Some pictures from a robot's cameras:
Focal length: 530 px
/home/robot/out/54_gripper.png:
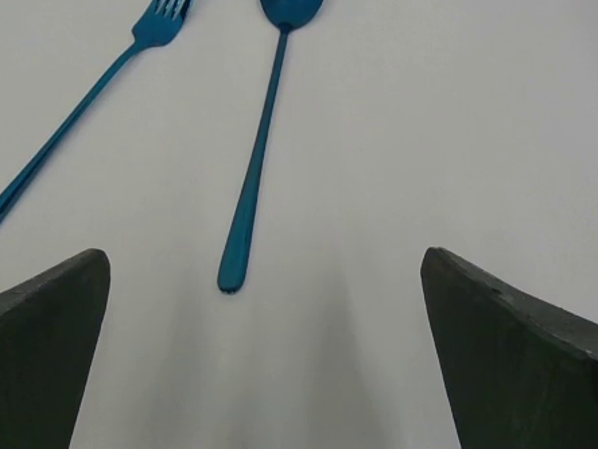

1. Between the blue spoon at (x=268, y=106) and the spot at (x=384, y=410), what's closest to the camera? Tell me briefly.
Looks like the spot at (x=384, y=410).
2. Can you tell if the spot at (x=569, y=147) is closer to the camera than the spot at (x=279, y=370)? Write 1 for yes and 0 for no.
0
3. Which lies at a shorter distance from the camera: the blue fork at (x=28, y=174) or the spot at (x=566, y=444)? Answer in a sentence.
It looks like the spot at (x=566, y=444) is nearer.
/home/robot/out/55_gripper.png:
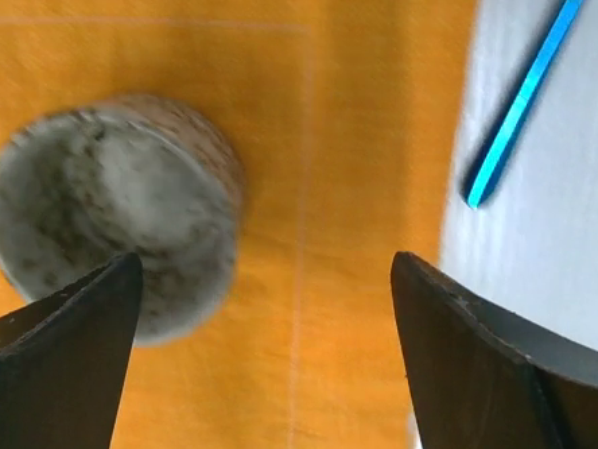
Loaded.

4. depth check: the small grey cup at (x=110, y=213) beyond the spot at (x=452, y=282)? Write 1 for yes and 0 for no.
1
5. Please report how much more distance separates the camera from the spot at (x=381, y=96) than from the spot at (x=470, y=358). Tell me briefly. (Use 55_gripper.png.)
Around 6.3cm deeper.
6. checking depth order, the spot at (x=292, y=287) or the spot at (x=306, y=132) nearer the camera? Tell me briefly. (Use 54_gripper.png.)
The spot at (x=292, y=287), I think.
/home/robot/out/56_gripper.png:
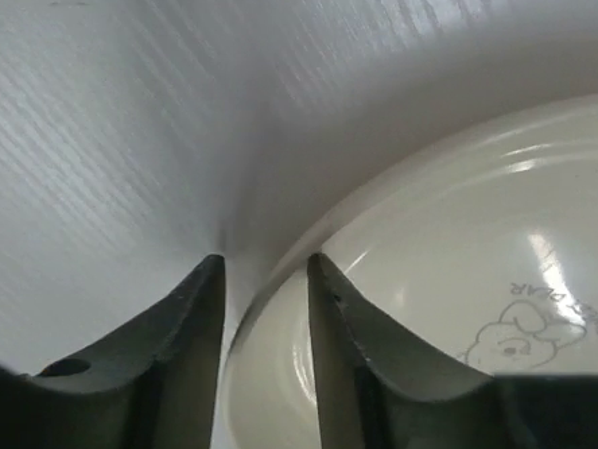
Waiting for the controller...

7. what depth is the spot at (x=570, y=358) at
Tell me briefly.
Approximately 19.6cm.
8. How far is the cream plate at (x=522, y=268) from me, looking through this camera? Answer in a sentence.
It's 16.6cm away.
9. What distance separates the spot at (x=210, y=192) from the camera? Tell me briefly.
Maybe 14.2cm.
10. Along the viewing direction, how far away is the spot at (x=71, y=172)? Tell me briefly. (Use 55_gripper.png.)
Maybe 16.6cm.
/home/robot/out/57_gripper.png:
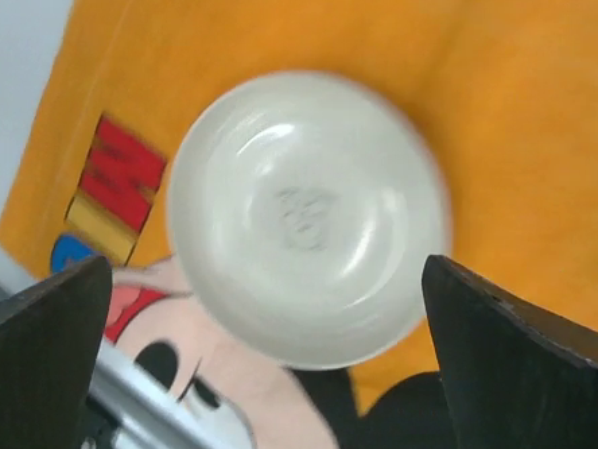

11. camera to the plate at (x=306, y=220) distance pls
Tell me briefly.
36.9cm, roughly.
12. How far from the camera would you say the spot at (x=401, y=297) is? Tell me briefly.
Maybe 34.2cm.
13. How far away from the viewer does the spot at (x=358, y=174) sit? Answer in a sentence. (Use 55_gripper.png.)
It's roughly 16.8cm from the lens.
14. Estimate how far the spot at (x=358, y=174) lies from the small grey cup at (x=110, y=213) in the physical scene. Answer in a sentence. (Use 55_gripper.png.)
The distance is about 8.4cm.
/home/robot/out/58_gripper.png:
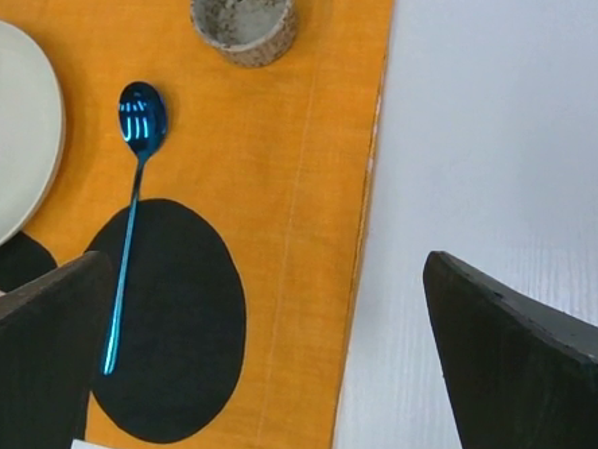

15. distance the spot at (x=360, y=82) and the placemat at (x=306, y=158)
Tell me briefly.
Roughly 6.3cm.
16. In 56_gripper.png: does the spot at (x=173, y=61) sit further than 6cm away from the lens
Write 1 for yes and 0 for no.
1
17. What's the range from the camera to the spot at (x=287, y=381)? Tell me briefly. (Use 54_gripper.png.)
Around 20.7cm.
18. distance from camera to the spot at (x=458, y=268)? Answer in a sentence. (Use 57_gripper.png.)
I'd estimate 13.0cm.
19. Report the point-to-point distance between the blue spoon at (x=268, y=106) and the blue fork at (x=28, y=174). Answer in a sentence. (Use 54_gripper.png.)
It comes to 11.8cm.
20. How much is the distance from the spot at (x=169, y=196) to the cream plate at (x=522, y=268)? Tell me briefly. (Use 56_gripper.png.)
About 10.9cm.
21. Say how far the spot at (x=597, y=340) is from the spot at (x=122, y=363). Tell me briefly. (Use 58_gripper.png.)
Around 33.6cm.
